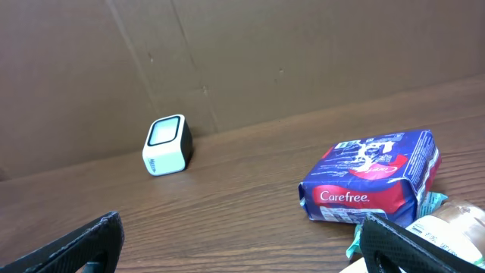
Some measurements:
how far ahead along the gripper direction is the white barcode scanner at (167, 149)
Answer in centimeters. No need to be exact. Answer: about 39 centimeters
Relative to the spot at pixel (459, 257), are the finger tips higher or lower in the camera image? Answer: higher
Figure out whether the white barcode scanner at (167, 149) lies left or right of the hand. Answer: left
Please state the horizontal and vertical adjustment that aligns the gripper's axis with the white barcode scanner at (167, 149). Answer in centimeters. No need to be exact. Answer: left by 15 centimeters; down by 17 centimeters
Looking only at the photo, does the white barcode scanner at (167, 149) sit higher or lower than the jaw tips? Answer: higher
